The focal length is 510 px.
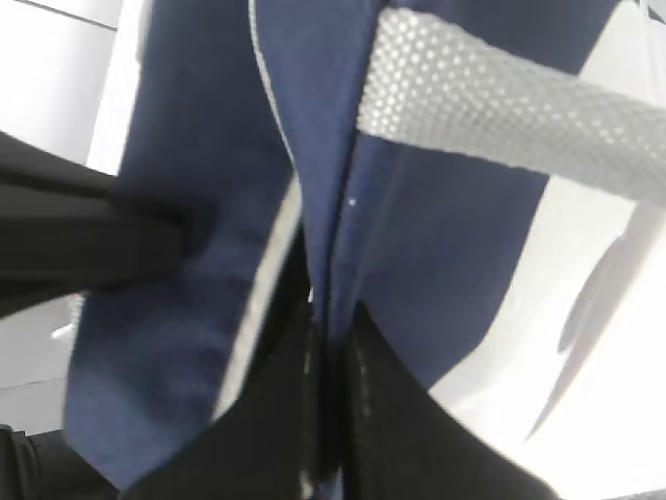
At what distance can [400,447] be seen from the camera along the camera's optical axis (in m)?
0.066

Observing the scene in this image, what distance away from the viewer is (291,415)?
0.074 metres

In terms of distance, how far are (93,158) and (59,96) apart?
0.331 feet

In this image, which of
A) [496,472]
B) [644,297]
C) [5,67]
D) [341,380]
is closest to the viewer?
[496,472]

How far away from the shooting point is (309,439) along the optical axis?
0.070 metres

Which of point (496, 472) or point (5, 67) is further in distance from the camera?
point (5, 67)

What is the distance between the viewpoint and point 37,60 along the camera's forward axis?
0.691m

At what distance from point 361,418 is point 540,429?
0.263 meters

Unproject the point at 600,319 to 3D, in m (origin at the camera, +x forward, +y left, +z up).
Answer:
(0.274, -0.141, -0.047)

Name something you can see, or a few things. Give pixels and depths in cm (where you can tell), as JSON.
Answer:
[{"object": "navy lunch bag", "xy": [187, 344]}, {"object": "white desk", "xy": [582, 344], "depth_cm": 28.0}, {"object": "grey strap handle", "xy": [501, 103]}]

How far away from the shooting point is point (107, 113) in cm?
70.3

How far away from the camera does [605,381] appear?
0.272 meters

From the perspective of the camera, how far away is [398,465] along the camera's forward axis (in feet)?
0.202

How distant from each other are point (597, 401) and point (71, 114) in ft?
2.498

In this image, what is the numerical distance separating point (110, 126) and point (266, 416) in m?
0.709

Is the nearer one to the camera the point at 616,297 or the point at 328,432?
the point at 328,432

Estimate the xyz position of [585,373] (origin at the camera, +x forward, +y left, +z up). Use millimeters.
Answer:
(279, -135, -77)

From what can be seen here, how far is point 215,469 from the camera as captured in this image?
6.1 centimetres
